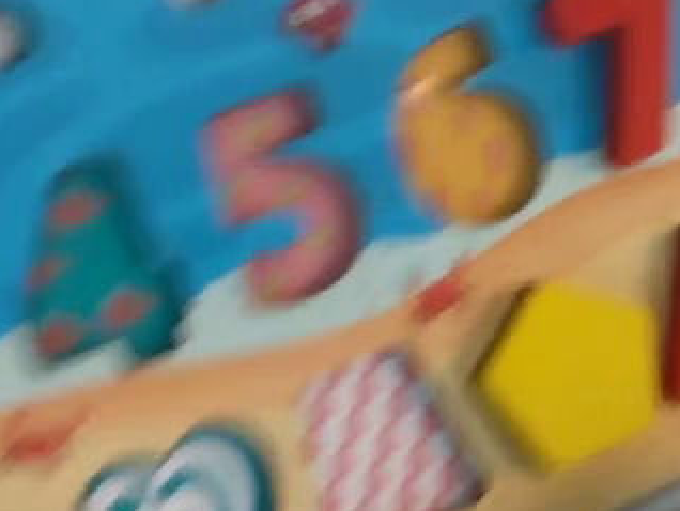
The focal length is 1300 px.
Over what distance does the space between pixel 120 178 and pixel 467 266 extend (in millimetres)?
70

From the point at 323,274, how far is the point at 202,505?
50 millimetres

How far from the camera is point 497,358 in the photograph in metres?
0.25

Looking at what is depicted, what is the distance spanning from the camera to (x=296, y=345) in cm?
25.3

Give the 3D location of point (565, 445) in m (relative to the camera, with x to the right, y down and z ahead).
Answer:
(0.043, 0.036, 0.246)

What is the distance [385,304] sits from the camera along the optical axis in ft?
0.83

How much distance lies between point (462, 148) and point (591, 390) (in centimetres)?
5.5

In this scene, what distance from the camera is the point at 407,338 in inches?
10.03

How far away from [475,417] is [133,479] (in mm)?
67

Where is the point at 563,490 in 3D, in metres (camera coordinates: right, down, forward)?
(0.044, 0.046, 0.251)

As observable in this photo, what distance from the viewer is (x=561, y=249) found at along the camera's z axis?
260mm

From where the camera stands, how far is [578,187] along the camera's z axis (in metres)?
0.26

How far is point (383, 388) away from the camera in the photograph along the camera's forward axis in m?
0.25

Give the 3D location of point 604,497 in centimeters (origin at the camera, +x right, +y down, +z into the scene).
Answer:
(5.2, 4.8, 25.3)

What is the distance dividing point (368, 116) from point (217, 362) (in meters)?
0.06

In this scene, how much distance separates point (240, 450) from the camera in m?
0.25

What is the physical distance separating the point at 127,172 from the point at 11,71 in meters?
0.03

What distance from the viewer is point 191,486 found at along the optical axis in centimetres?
24.7
